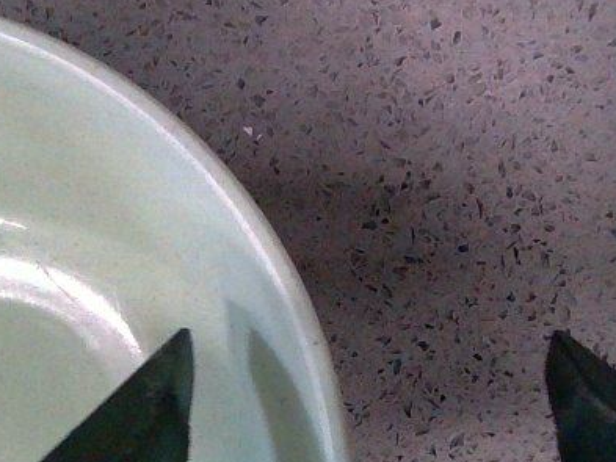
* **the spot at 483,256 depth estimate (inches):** 5
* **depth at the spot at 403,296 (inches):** 5
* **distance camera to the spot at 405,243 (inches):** 5
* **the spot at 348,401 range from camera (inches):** 5
